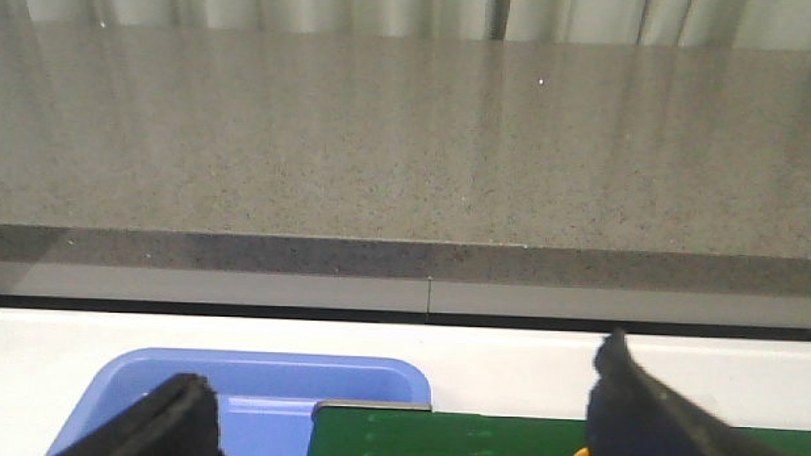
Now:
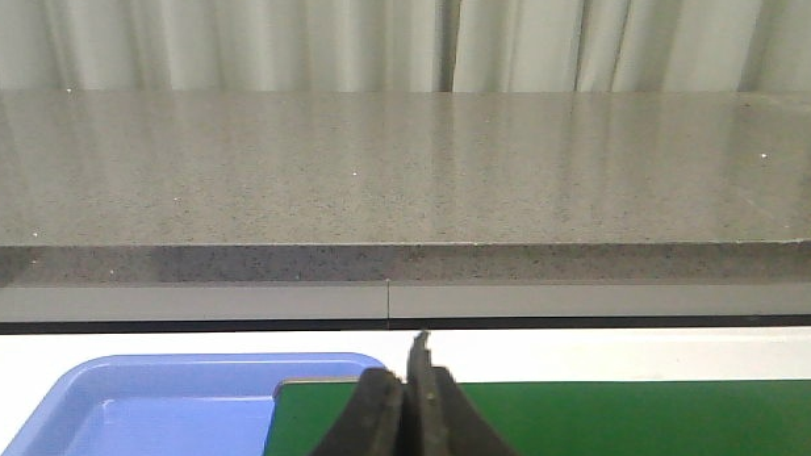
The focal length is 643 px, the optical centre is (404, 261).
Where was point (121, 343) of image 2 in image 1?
[159, 325]
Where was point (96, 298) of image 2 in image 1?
[134, 279]
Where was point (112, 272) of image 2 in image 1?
[149, 256]
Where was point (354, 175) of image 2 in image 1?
[397, 149]
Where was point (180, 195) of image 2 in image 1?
[218, 168]
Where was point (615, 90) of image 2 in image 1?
[682, 44]
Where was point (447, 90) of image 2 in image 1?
[499, 36]
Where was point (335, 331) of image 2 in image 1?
[373, 323]
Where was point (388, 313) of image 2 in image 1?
[428, 308]
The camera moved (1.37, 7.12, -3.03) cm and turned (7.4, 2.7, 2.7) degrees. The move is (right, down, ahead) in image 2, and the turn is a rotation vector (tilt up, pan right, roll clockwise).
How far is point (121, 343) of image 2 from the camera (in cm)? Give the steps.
In image 1: (159, 325)
Lens distortion: small
Corrected for the turn = (159, 325) rotated by (-7.4, -2.7, -2.7) degrees = (123, 425)
Disparity in y = 425 − 343 = 82 px
Pixels from centre = 425 − 261 = 164 px
Depth = (focal length × move down − pixels from centre × move ahead) / disparity = (643 × 7.12 − 164 × (-3.03)) / 82 = (4578.16 − (-496.92)) / 82 = 5075.08 / 82 = 61.9 cm
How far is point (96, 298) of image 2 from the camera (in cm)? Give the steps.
In image 1: (134, 279)
Lens distortion: small
Corrected for the turn = (134, 279) rotated by (-7.4, -2.7, -2.7) degrees = (97, 378)
Disparity in y = 378 − 298 = 80 px
Pixels from centre = 378 − 261 = 117 px
Depth = (focal length × move down − pixels from centre × move ahead) / disparity = (643 × 7.12 − 117 × (-3.03)) / 80 = (4578.16 − (-354.51)) / 80 = 4932.67 / 80 = 61.7 cm
